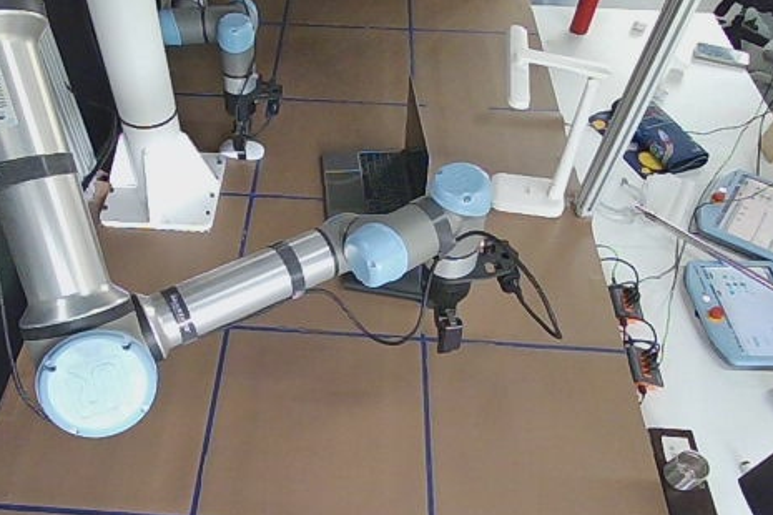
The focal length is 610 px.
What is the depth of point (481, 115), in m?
1.679
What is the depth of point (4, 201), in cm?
58.7
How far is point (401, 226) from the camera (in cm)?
74.7
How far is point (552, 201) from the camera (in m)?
1.436
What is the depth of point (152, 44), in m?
1.151
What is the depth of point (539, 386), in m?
1.181
